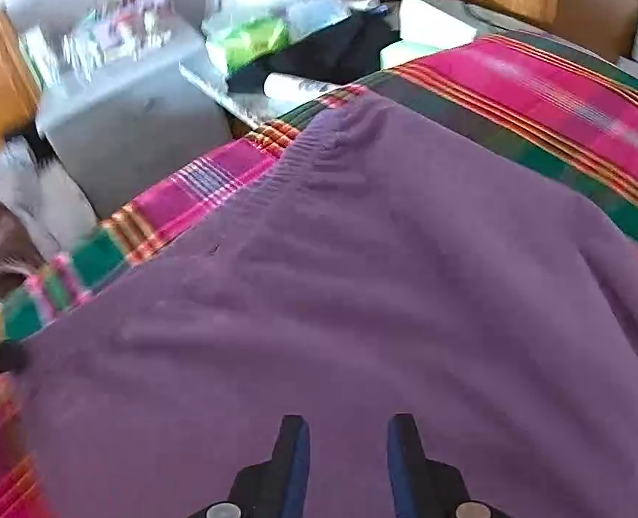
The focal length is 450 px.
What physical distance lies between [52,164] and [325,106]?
908mm

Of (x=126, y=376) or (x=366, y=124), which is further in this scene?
(x=366, y=124)

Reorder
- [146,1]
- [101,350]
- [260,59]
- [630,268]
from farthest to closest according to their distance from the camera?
[146,1], [260,59], [101,350], [630,268]

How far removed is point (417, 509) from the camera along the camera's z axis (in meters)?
0.07

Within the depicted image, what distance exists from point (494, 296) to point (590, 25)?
1043 millimetres

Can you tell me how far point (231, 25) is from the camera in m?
0.72

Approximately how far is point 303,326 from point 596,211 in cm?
18.2

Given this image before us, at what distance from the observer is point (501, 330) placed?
19.4cm

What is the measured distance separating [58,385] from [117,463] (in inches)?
2.73

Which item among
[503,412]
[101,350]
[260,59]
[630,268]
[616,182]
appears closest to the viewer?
[503,412]

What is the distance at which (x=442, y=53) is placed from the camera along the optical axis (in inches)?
15.79

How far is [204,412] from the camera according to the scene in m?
0.20

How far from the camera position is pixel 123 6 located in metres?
0.99

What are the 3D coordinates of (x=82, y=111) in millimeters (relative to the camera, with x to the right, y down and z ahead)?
(-510, -328, 834)

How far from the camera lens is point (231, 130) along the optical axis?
1073 mm

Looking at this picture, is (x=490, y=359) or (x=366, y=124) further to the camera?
(x=366, y=124)

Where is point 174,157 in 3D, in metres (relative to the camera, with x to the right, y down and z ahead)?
(-0.349, -0.248, 1.025)

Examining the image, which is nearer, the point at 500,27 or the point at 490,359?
the point at 490,359

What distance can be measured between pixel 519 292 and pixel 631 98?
0.970 feet

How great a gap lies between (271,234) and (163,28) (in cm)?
96.1

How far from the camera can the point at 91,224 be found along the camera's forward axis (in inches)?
34.72

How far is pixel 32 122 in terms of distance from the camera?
0.99m

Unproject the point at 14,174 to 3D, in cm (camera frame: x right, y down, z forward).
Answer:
(-71.4, -22.0, 86.4)
